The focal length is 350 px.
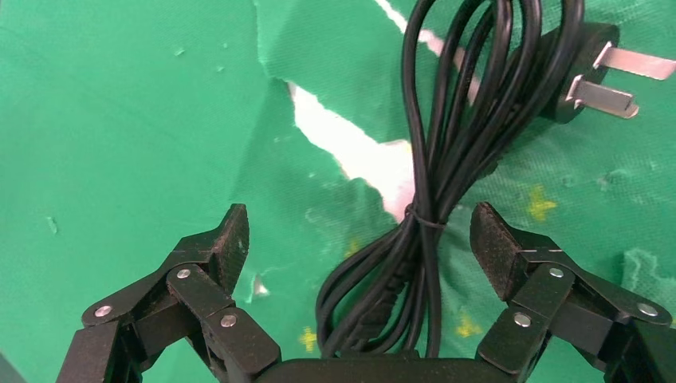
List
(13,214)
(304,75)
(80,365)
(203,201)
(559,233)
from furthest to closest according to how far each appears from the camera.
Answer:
(13,214) → (203,201) → (304,75) → (559,233) → (80,365)

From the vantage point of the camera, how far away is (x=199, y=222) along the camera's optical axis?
237 mm

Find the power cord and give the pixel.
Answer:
(430,183)

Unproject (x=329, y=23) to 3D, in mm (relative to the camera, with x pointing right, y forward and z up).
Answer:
(-5, 185, 92)

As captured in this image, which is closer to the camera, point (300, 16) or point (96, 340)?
point (96, 340)

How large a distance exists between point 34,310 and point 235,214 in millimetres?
308

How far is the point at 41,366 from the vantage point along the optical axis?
32.7 centimetres

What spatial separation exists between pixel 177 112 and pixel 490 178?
19.6 cm

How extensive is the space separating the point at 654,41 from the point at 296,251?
19.9 cm

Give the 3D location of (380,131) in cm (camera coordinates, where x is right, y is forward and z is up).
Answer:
(2.2, 18.5, 3.4)

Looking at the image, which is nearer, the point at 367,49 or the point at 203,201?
the point at 367,49

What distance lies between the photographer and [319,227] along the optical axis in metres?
0.207

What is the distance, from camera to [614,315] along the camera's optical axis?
0.092m

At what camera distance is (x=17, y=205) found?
300mm

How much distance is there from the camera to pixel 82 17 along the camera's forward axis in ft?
0.796

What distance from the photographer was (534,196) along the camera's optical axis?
0.541 feet

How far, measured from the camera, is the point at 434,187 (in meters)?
0.156

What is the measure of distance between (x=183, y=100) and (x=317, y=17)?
0.339 feet
